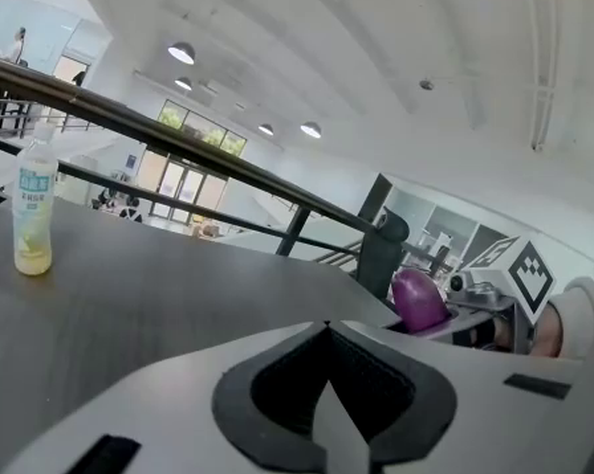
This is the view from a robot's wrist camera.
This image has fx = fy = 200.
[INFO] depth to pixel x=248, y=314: 42cm.
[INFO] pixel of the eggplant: x=415, y=297
